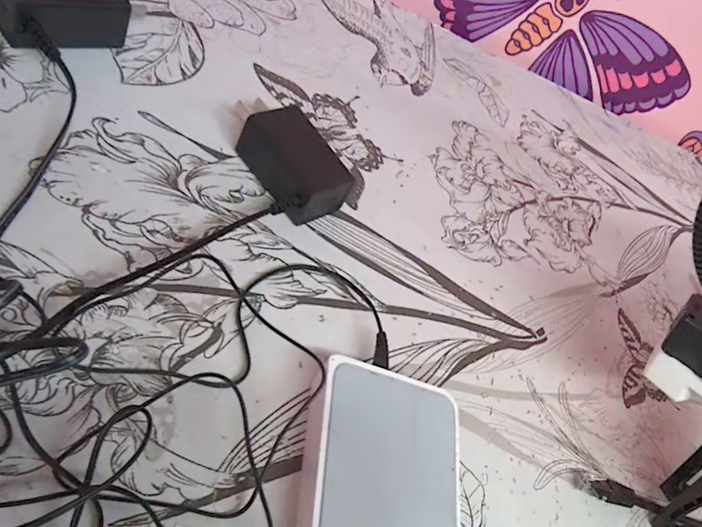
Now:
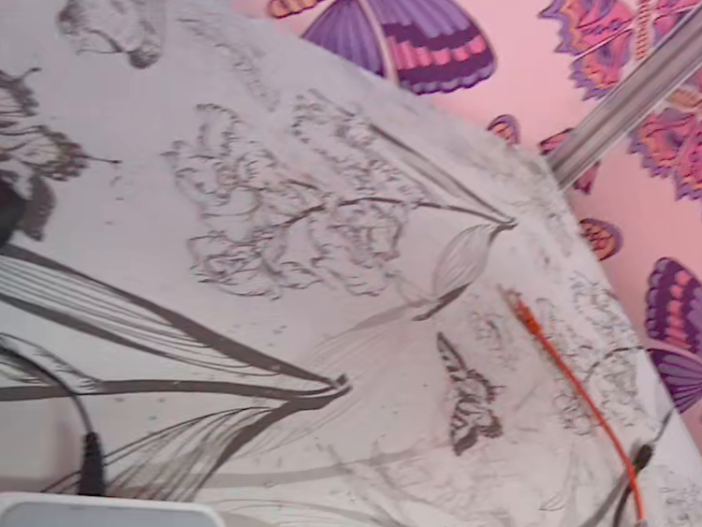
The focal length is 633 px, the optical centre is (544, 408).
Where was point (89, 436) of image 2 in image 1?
[380, 334]
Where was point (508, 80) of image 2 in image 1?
[700, 99]
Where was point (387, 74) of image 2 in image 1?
[593, 97]
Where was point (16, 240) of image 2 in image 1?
[343, 208]
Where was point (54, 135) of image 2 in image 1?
[366, 141]
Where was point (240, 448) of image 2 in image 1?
[467, 366]
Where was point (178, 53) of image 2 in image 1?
[442, 84]
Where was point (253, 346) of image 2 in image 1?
[480, 297]
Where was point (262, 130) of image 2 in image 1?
[495, 141]
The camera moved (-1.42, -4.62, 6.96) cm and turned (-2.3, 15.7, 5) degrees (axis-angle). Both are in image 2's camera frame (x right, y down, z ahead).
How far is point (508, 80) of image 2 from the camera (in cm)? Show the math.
Match in image 1: (700, 99)
Lens distortion: small, but non-square pixels can throw off triangulation
Estimated depth: about 65.4 cm
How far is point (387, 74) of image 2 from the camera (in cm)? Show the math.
Match in image 1: (593, 97)
Lens distortion: small, but non-square pixels can throw off triangulation
Estimated depth: about 56.8 cm
